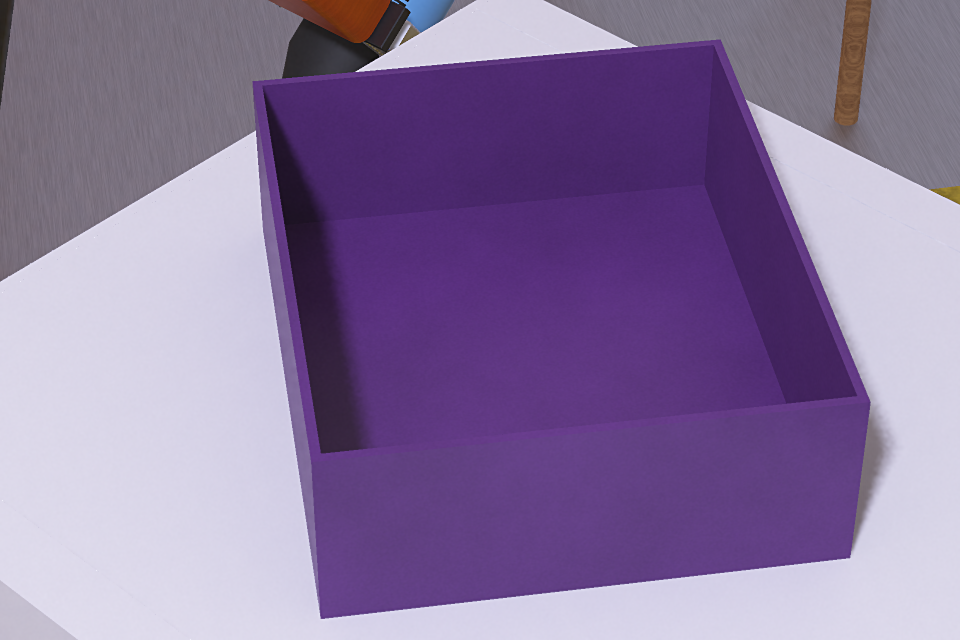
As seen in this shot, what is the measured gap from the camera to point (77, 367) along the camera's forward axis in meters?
0.67

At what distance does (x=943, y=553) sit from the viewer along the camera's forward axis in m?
0.62

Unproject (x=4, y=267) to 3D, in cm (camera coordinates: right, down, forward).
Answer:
(-51.2, -5.7, 271.9)

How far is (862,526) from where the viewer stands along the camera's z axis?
62.5 centimetres

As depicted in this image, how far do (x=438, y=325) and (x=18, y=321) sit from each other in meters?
0.11

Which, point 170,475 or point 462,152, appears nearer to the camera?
point 170,475

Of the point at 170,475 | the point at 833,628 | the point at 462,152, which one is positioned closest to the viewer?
the point at 833,628

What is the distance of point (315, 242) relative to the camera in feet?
2.32

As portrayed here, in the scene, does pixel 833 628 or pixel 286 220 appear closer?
pixel 833 628

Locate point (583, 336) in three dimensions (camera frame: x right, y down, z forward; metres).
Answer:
(0.028, 0.004, 0.676)

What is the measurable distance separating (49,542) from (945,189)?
3.165ft

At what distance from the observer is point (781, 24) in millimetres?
3081

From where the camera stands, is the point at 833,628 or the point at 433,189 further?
the point at 433,189

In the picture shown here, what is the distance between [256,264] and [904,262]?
0.594 ft

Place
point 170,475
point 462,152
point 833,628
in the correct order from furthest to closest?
point 462,152 → point 170,475 → point 833,628

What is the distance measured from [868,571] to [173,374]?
7.49 inches

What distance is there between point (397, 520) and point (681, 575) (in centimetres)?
7.5

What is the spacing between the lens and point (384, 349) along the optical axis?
672mm

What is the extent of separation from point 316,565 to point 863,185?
0.23m

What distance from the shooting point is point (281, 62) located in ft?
9.91

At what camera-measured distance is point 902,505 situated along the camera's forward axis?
0.63 meters

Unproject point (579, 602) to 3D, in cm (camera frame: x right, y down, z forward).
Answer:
(2.4, 6.8, 60.5)

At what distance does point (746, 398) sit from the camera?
657 millimetres
